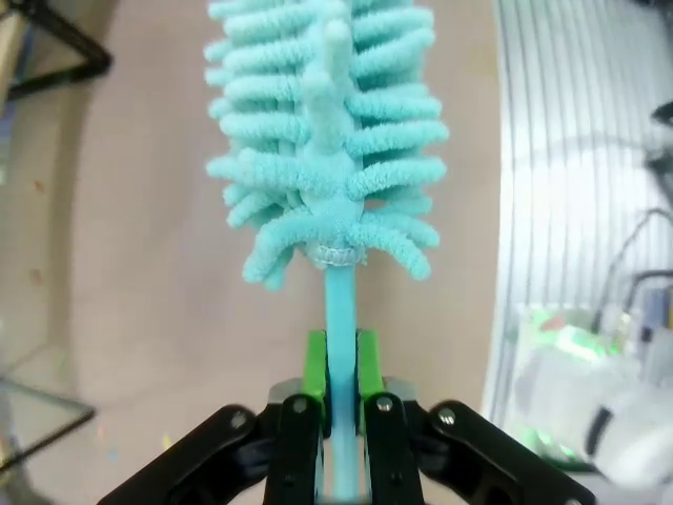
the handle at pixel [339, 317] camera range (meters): 0.125
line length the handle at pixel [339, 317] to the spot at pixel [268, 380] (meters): 0.256
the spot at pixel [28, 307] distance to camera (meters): 0.354
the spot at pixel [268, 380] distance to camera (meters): 0.351
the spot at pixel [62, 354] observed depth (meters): 0.353
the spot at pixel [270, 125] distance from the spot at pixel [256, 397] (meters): 0.308
